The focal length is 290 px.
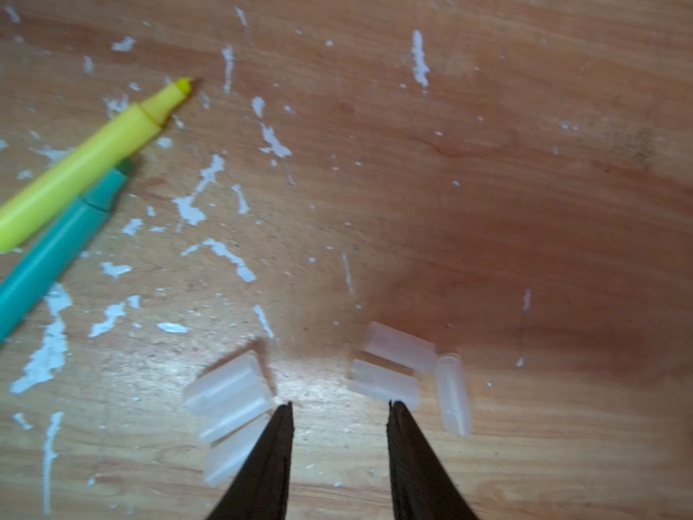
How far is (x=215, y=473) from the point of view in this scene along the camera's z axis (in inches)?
5.69

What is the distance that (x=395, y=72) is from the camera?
157 millimetres

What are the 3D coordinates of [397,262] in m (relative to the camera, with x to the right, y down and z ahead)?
(0.028, 0.001, 0.162)

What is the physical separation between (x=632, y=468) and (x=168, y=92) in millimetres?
323

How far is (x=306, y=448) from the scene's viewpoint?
161 millimetres

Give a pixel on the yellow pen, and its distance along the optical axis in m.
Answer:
(71,166), 0.134 m

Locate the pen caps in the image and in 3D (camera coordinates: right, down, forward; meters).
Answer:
[381, 379], at (0.018, 0.060, 0.159)

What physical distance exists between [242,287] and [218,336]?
0.090ft

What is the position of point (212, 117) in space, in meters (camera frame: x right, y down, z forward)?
(-0.070, -0.070, 0.149)

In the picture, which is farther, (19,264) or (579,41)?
(579,41)

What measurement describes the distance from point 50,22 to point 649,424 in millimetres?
389

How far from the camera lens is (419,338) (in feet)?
0.539

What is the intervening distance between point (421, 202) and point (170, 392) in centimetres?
16.5

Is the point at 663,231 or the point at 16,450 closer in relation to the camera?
the point at 16,450

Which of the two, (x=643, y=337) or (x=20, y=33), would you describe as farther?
(x=643, y=337)

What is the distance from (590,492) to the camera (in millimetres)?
178

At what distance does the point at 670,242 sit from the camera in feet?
0.577

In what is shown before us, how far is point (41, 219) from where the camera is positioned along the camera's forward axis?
13.8 centimetres

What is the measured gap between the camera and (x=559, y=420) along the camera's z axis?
0.571 ft
